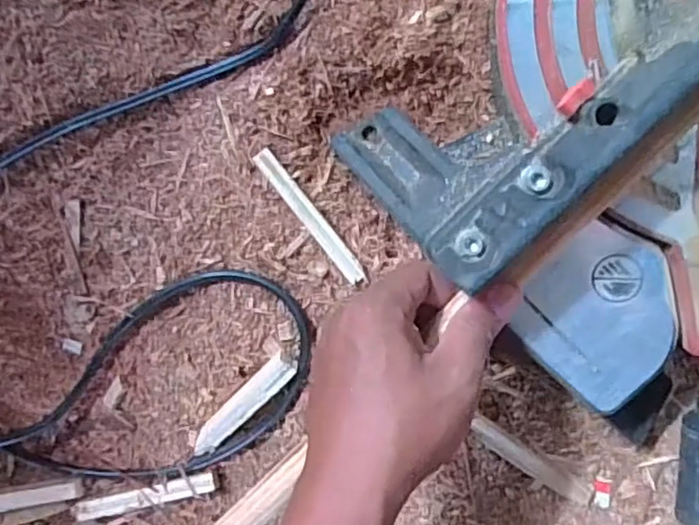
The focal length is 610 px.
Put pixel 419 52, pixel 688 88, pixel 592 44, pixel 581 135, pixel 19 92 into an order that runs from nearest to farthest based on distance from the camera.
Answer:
1. pixel 688 88
2. pixel 581 135
3. pixel 592 44
4. pixel 419 52
5. pixel 19 92

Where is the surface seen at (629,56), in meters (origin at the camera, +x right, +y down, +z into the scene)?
(0.145, -0.107, 0.315)

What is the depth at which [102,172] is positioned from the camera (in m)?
0.44

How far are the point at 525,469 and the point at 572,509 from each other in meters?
0.04

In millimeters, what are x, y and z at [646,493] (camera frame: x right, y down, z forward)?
(203, 158, 416)

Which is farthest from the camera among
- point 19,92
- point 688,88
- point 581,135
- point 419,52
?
point 19,92

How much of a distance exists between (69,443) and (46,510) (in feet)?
0.19

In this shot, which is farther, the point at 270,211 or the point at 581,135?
the point at 270,211

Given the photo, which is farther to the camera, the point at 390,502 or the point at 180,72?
the point at 180,72

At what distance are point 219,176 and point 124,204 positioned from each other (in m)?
0.07

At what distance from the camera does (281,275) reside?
42.2cm

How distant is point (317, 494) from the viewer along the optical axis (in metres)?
0.28

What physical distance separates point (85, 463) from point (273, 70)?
12.81 inches

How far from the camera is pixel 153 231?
0.44 m

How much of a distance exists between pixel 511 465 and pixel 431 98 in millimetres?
259

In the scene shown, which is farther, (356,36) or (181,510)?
(181,510)

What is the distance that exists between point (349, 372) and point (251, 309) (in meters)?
0.15

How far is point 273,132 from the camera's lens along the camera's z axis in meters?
0.41

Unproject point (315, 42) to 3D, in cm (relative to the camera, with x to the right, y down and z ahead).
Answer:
(-2.3, -14.4, 40.0)

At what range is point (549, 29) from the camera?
1.090 feet

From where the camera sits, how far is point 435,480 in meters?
0.43

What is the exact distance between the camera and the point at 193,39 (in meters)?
0.42

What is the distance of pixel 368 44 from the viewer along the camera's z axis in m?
0.39
